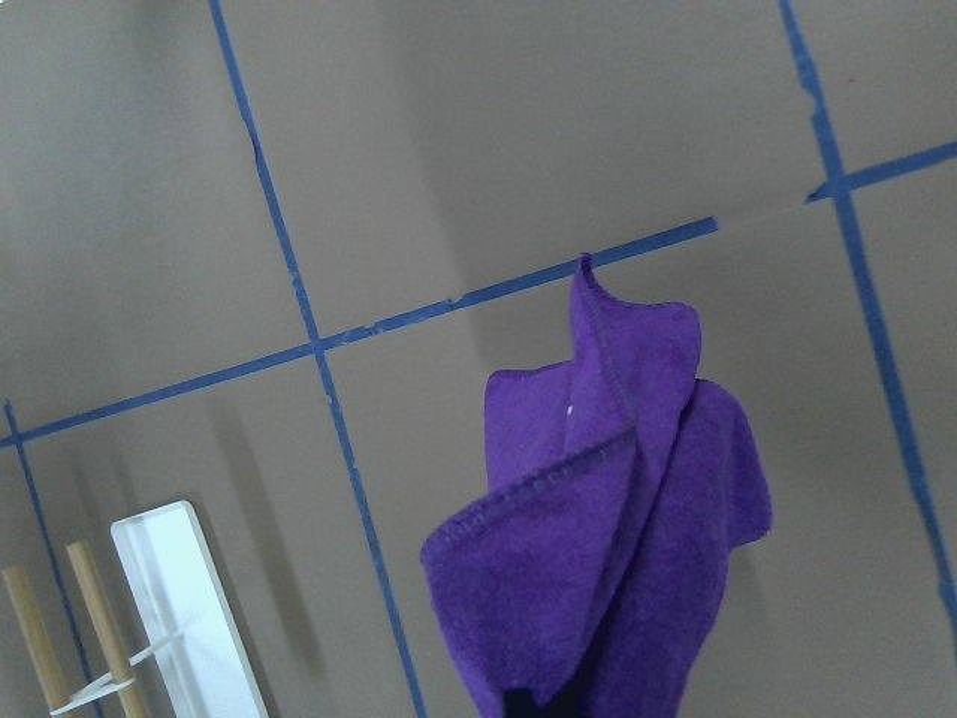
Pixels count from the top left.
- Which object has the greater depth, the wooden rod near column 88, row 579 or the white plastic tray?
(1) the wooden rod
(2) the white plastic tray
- (2) the white plastic tray
